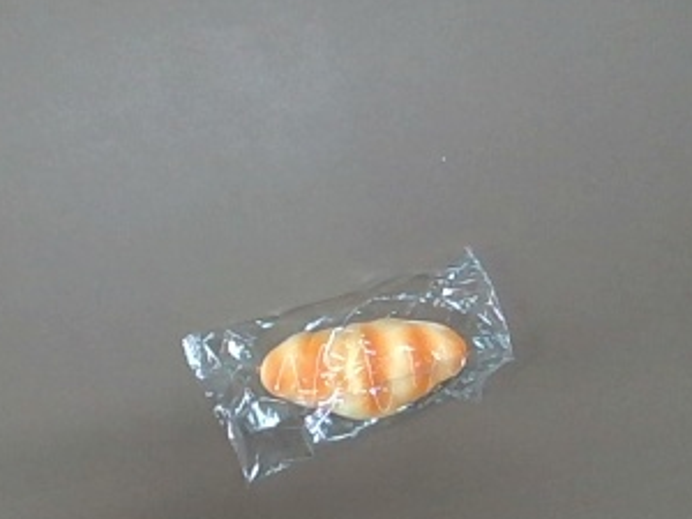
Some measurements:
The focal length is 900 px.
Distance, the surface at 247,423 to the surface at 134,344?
~3.6 inches

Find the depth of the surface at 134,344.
~23.0 inches

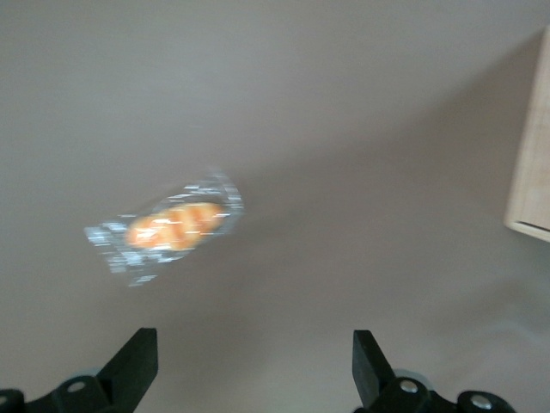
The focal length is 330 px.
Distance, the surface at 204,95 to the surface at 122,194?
~7.2 inches

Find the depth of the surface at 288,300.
~21.9 inches

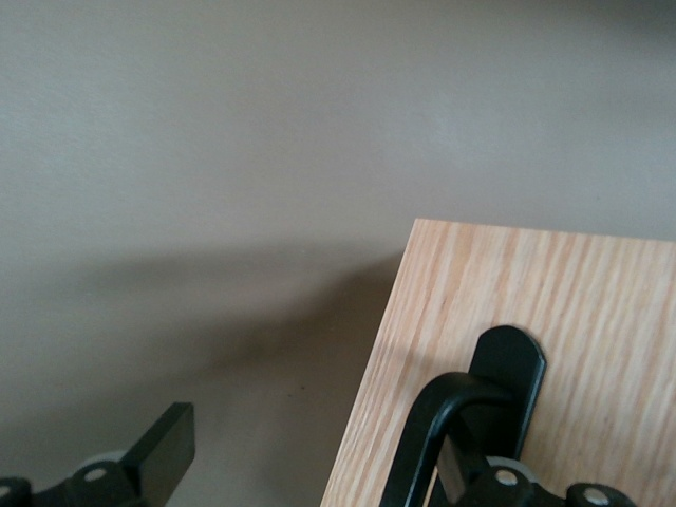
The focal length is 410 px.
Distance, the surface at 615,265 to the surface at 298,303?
~10.3 inches

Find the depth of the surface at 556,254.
~6.3 inches

